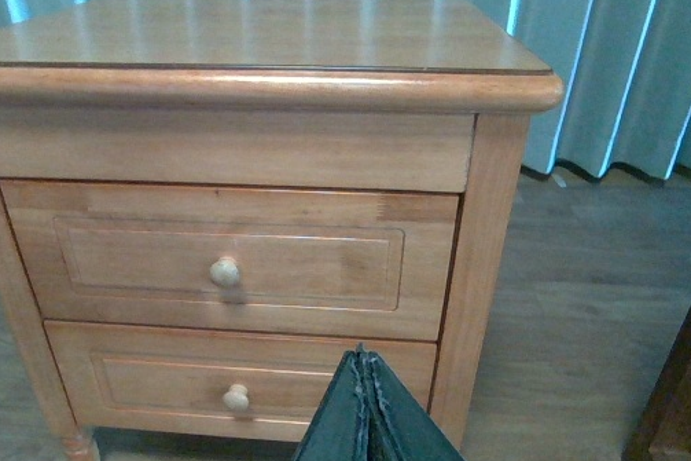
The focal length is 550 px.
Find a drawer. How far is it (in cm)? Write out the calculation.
Location: (344, 263)
Endpoints: (19, 244), (448, 268)
Apparent span = sqrt((448 - 19)^2 + (268 - 244)^2) = 430 px
Real span: about 36.9 cm
Depth = focal length * real span / apparent span = 550 * 36.9 / 430 = 47.2 cm
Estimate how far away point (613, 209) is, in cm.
130.0
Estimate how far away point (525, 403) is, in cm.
76.3
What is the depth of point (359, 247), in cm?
44.4
